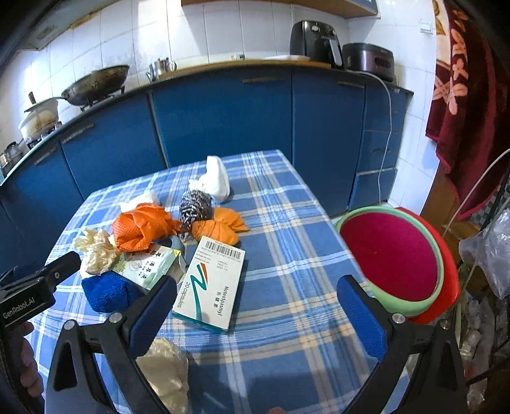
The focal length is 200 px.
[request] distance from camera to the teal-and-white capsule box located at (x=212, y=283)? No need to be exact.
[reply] 17cm.
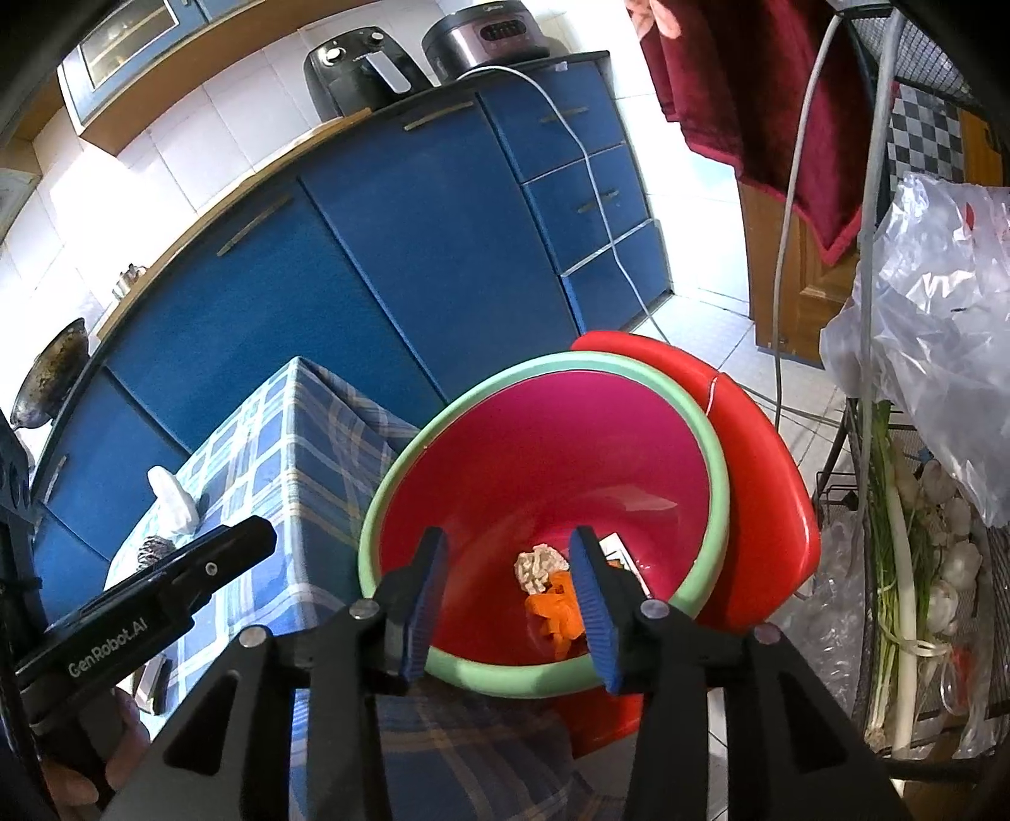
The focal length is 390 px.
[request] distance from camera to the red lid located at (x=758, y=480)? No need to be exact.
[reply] 19cm.
